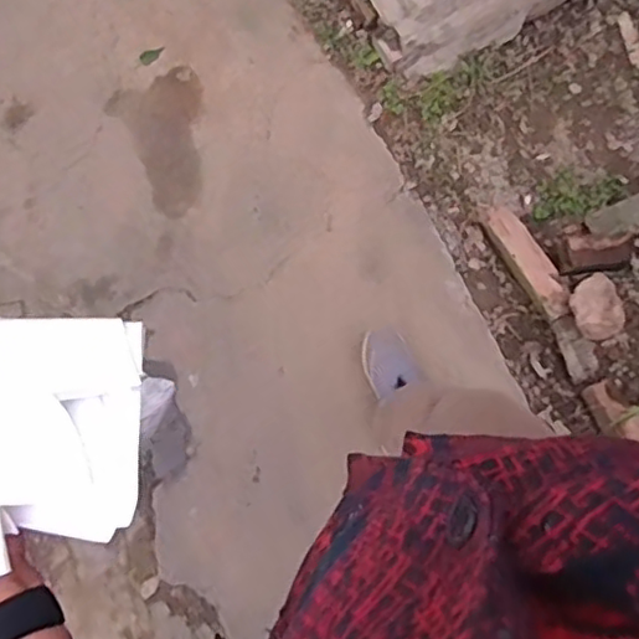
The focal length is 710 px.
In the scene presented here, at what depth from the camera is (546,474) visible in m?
0.32

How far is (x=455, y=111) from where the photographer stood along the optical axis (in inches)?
54.81

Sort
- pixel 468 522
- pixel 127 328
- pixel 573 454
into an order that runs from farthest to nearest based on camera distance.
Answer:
1. pixel 127 328
2. pixel 573 454
3. pixel 468 522

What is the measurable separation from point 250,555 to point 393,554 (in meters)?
0.98

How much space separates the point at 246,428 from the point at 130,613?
0.35 m

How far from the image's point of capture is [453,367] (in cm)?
132.2

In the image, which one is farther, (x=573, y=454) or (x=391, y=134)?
(x=391, y=134)

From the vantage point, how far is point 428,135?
1.39 metres

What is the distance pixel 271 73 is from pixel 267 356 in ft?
1.90

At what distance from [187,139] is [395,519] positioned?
116.6cm

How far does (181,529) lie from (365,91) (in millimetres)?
896

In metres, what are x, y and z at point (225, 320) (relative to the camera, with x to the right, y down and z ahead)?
(-0.176, 0.000, 1.296)

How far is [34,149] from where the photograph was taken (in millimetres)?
1322

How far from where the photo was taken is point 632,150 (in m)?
1.40

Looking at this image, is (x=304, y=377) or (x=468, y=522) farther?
(x=304, y=377)

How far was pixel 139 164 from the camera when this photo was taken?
1339 mm

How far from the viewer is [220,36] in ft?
4.60

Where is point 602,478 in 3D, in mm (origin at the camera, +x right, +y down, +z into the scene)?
(102, 57, 275)

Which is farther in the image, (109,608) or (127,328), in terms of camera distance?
(109,608)

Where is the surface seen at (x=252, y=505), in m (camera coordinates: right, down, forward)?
(-0.119, 0.317, 1.250)

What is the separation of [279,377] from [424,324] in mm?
286

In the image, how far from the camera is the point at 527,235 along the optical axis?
127.1 centimetres

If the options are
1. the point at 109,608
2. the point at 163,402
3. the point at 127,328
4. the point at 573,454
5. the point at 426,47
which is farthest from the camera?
the point at 426,47
